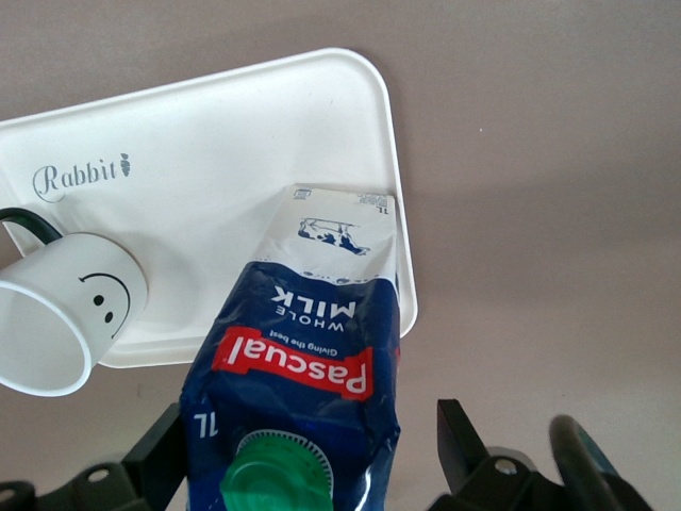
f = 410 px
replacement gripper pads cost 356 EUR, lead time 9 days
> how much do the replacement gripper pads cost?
The replacement gripper pads cost 356 EUR.
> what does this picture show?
A milk carton and a smiley mug by a white tray on a plain surface, seen from a gripper camera.
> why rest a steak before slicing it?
Resting helps the meat hold on to its juices so less runs out when you cut it.
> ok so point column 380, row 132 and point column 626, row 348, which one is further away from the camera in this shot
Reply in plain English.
Comparing how far point column 380, row 132 and point column 626, row 348 are from the camera, the farther is point column 626, row 348.
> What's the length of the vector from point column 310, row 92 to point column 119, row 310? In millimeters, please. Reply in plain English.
The vector from point column 310, row 92 to point column 119, row 310 has a length of 207 mm.
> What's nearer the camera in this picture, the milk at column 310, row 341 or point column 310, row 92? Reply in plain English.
Of the milk at column 310, row 341 and point column 310, row 92, nearest the camera position is the milk at column 310, row 341.
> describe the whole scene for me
A white tray marked "Rabbit" sits on a plain grey-brown surface, with a white smiley-face mug tipped on its side at the left. A blue and white Pascual whole milk carton with a green cap lies partly over the tray, upside down in the view. Black gripper parts show along the bottom edge.
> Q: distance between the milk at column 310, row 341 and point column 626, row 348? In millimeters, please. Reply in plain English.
The distance of the milk at column 310, row 341 from point column 626, row 348 is about 306 mm.
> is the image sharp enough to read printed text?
Yes, the larger text is readable.
